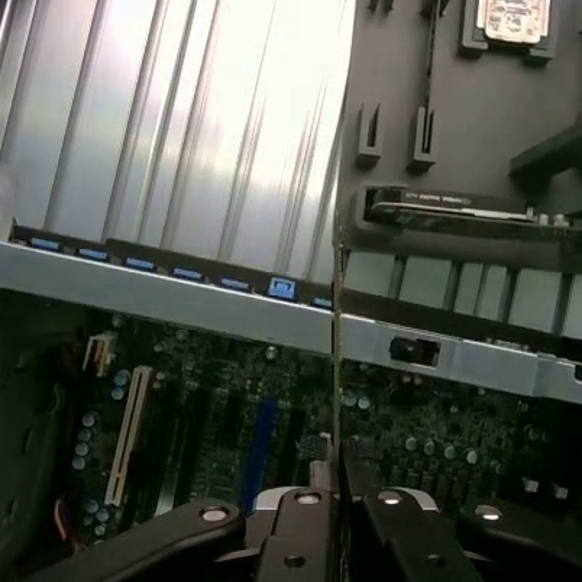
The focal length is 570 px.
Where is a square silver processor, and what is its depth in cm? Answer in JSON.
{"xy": [513, 10], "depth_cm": 38.3}
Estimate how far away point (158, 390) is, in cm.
36.1
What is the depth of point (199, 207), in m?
0.388
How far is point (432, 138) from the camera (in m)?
0.373
